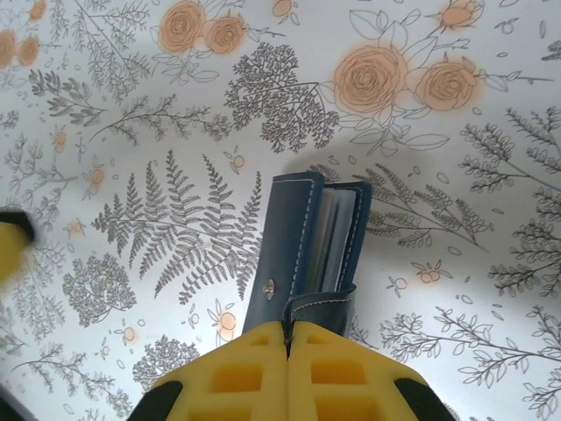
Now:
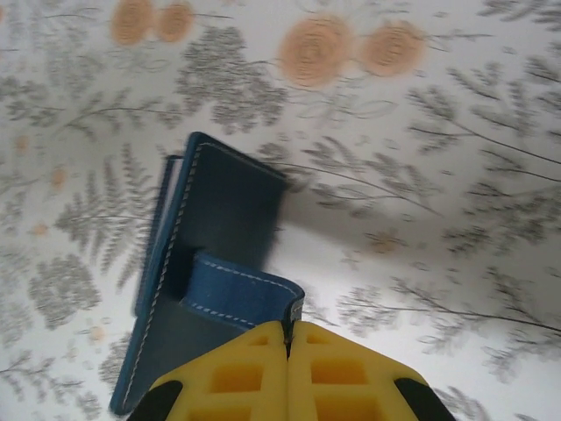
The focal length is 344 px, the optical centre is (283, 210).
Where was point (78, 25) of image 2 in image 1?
[125, 28]
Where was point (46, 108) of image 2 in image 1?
[88, 107]
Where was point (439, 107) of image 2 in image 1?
[494, 146]
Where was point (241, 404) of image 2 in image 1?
on the gripper
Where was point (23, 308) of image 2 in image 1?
[56, 302]
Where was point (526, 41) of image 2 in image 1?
out of view
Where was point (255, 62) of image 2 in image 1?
[308, 83]
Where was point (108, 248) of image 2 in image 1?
[146, 252]
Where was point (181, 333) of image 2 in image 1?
hidden
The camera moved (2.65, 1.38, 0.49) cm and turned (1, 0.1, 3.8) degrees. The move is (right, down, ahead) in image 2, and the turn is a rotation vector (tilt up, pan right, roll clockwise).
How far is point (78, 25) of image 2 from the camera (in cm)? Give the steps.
Same point in image 1: (125, 28)
Lens distortion: small
Corrected for the turn = (125, 28) rotated by (-1, -0.1, -3.8) degrees = (114, 46)
Parallax in x = 114 − 78 = 36 px
Pixels from centre = 114 − 283 = -169 px
Depth = (focal length × move right − pixels from centre × move ahead) ÷ parallax = (344 × 2.65 − (-169) × 0.49) ÷ 36 = (911.6 − (-82.81)) ÷ 36 = 994.41 ÷ 36 = 27.6 cm
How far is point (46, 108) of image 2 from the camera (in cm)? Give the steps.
Same point in image 1: (88, 107)
Lens distortion: small
Corrected for the turn = (88, 107) rotated by (-1, -0.1, -3.8) degrees = (82, 126)
Parallax in x = 82 − 46 = 36 px
Pixels from centre = 82 − 283 = -201 px
Depth = (focal length × move right − pixels from centre × move ahead) ÷ parallax = (344 × 2.65 − (-201) × 0.49) ÷ 36 = (911.6 − (-98.49)) ÷ 36 = 1010.09 ÷ 36 = 28.1 cm
